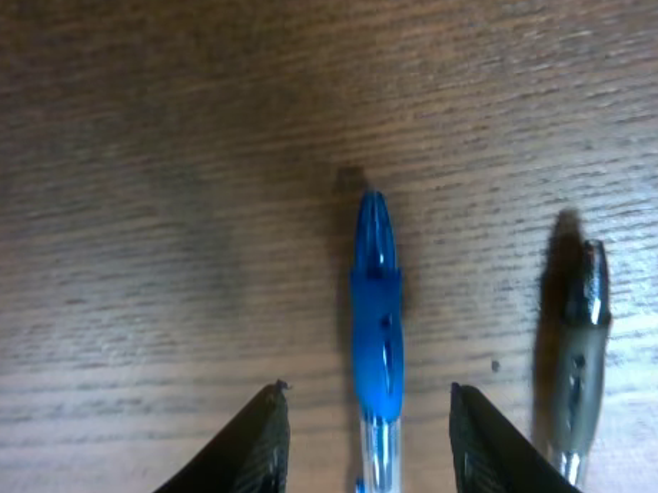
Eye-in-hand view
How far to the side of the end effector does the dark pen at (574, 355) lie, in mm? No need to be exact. right: 46
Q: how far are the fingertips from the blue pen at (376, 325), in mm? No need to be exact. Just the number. 17
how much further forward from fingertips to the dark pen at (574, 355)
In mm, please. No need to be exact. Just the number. 13
